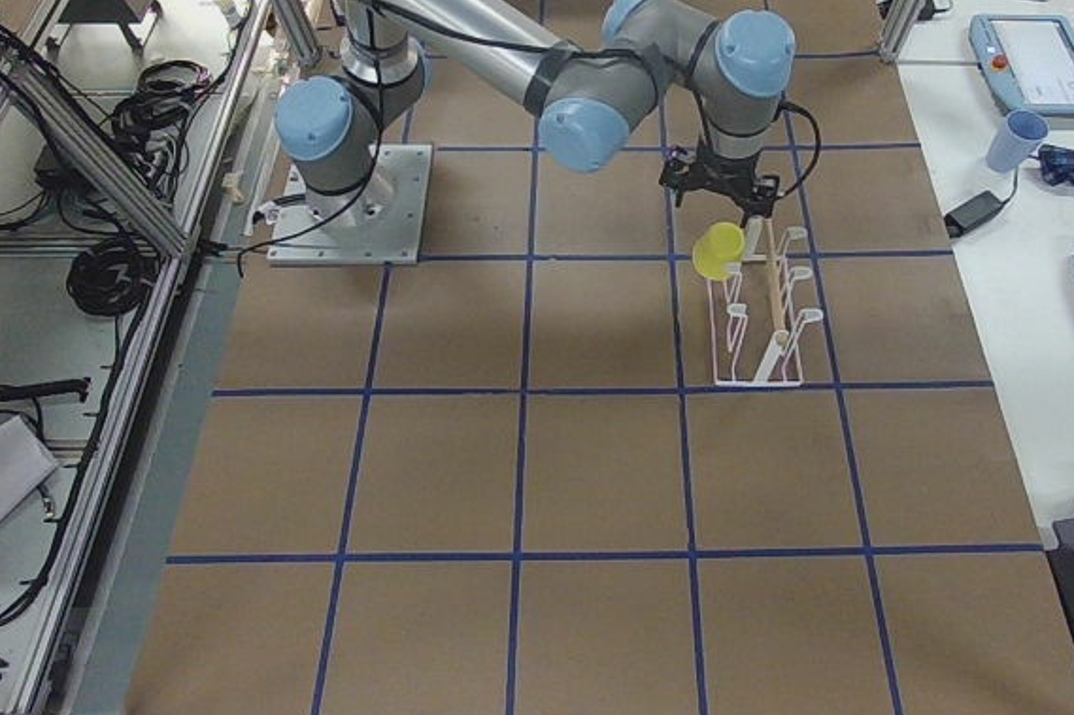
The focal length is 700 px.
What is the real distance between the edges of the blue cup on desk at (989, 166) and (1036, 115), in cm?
12.1
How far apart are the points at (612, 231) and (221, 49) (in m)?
1.893
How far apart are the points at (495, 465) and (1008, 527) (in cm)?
71.8
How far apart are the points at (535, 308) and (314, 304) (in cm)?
36.2
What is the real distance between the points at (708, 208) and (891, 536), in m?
0.594
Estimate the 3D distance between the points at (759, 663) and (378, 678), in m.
0.480
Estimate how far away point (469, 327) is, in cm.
111.6
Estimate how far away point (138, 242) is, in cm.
193.4
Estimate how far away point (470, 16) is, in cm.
65.4
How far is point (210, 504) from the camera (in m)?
0.980
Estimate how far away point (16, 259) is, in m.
1.958
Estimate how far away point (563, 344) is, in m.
1.102
